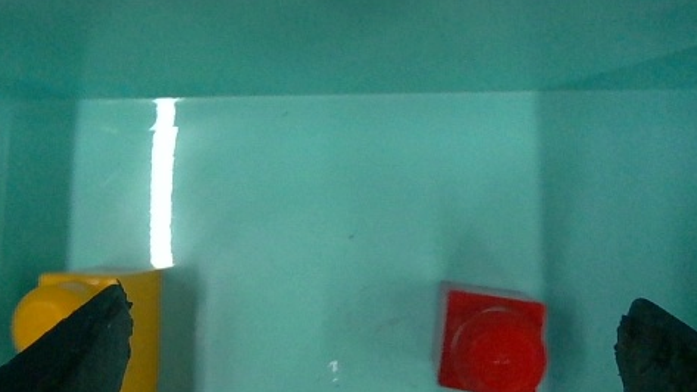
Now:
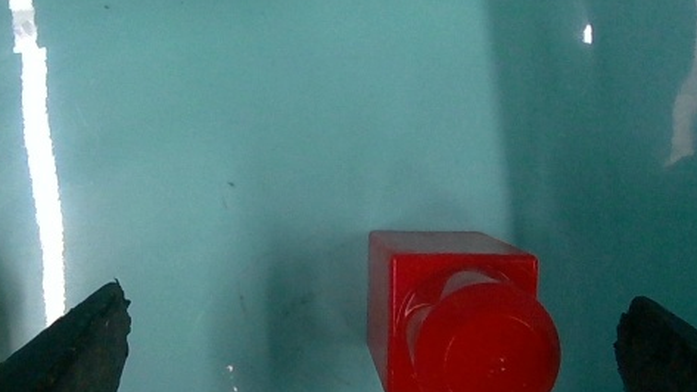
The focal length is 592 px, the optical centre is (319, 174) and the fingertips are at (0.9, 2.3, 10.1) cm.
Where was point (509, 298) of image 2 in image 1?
[520, 323]
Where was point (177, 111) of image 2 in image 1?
[320, 185]
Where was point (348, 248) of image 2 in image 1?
[426, 290]
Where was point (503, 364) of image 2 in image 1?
[509, 360]
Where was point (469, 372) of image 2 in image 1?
[486, 362]
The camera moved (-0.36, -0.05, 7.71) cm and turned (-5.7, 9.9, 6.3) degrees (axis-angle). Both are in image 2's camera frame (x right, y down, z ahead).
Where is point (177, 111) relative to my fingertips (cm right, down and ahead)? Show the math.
In image 1: (320, 185)
Lens distortion: small
Corrected for the turn = (320, 185) rotated by (5.7, -9.9, -6.3) degrees = (215, 131)
Shift in x = 215 - 177 = 38 px
Pixels from centre = 215 - 319 = -104 px
Depth = (focal length * move right - pixels from centre * move ahead) / shift = (592 * (-0.36) - (-104) * 7.71) / 38 = (-213.12 - (-801.84)) / 38 = 588.72 / 38 = 15.5 cm
Right of the camera = (x - centre x) * depth / focal length = (177 - 319) * 15.5 / 592 = -3.7 cm
Down from the camera = (y - centre y) * depth / focal length = (111 - 174) * 15.5 / 592 = -1.6 cm
From the fingertips = (right, down, depth) - fingertips = (-3.7, -1.6, 15.5) - (0.9, 2.3, 10.1) = (-4.6, -3.9, 5.4) cm
Between the fingers? no
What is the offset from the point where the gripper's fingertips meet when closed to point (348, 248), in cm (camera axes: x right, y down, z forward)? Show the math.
In image 1: (426, 290)
Lens distortion: small
Corrected for the turn = (426, 290) rotated by (5.7, -9.9, -6.3) degrees = (330, 222)
Shift in y = 222 - 248 = -26 px
Pixels from centre = 222 - 174 = 48 px
Depth = (focal length * move down - pixels from centre * move ahead) / shift = (592 * (-0.05) - 48 * 7.71) / (-26) = (-29.6 - 370.08) / (-26) = -399.68 / (-26) = 15.4 cm
Right of the camera = (x - centre x) * depth / focal length = (348 - 319) * 15.4 / 592 = 0.8 cm
Down from the camera = (y - centre y) * depth / focal length = (248 - 174) * 15.4 / 592 = 1.9 cm
From the fingertips = (right, down, depth) - fingertips = (0.8, 1.9, 15.4) - (0.9, 2.3, 10.1) = (-0.1, -0.4, 5.3) cm
Between the fingers? no
